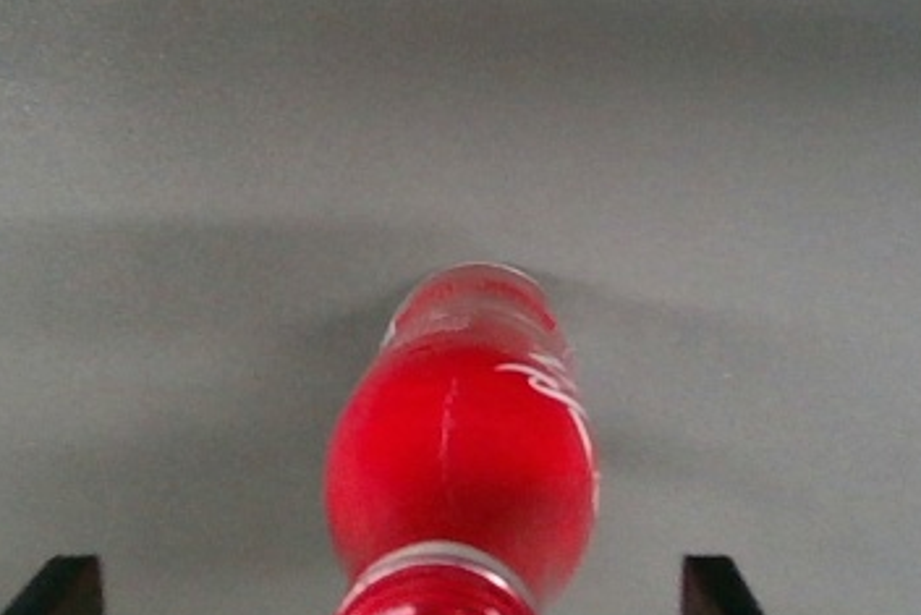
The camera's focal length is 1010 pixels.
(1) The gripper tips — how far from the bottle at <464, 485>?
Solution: 22 millimetres
